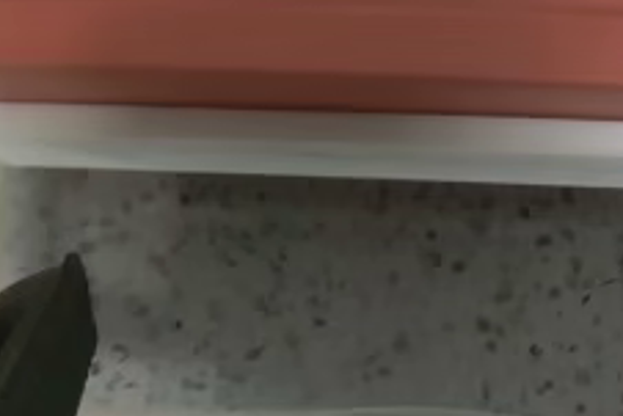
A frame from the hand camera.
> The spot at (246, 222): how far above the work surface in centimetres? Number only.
0.0
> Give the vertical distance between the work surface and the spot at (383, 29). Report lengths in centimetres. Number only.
7.8
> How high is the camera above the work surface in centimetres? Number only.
17.9
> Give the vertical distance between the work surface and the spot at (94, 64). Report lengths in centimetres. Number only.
7.8
